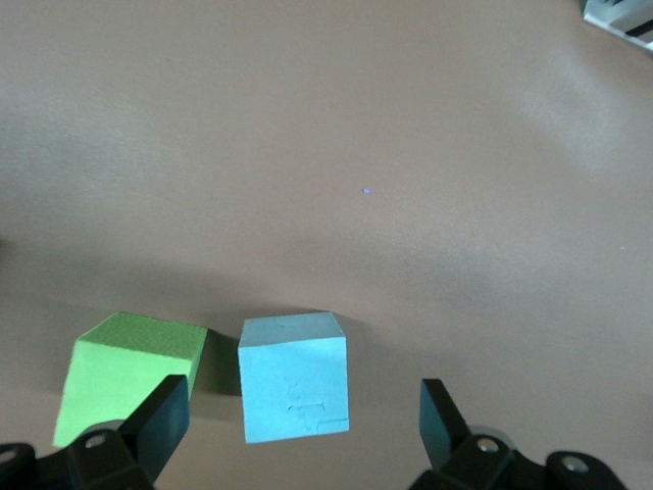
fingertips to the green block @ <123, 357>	9.9 cm to the left / 0.0 cm up / 4.5 cm forward
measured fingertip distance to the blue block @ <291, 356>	6.1 cm
